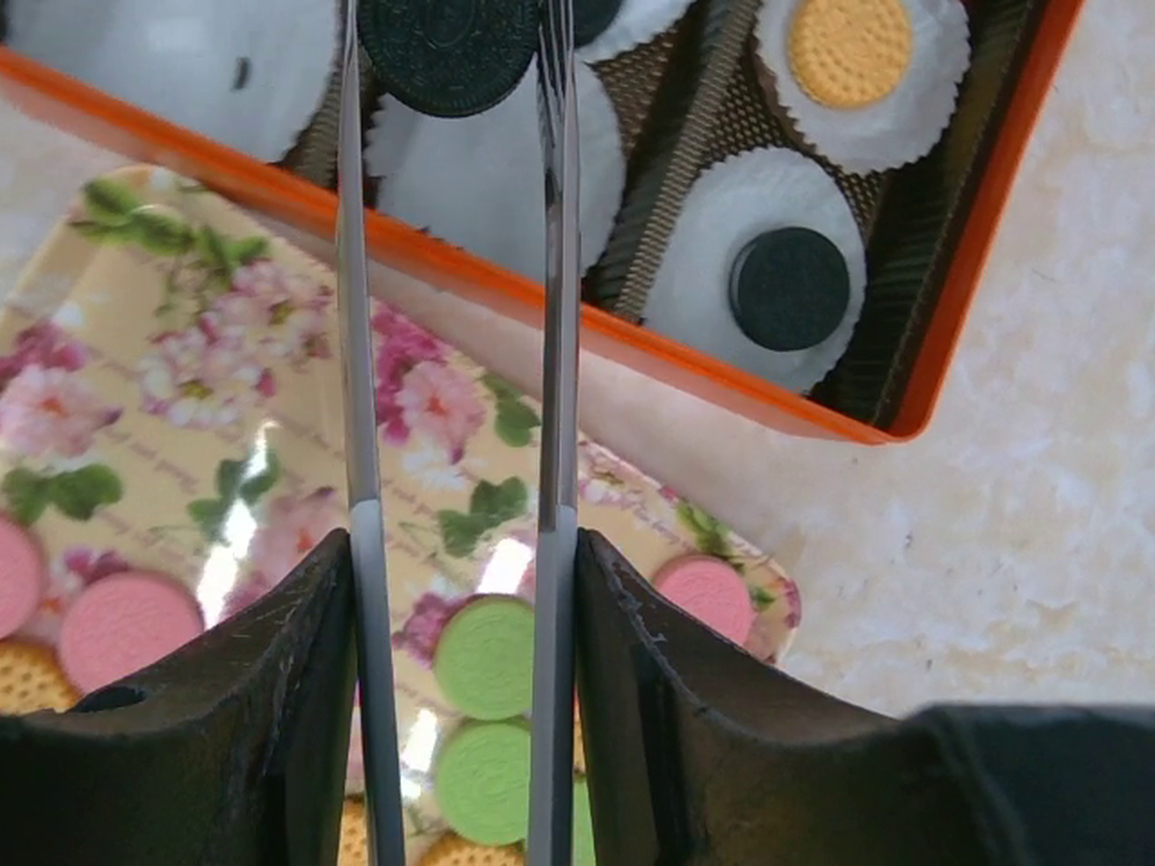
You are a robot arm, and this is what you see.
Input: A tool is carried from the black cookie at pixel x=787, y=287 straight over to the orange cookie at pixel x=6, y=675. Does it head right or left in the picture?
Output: left
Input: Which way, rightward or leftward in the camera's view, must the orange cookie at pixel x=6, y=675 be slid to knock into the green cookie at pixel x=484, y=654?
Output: rightward
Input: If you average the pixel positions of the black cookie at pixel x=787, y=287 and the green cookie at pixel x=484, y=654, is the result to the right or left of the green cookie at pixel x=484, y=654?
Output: right
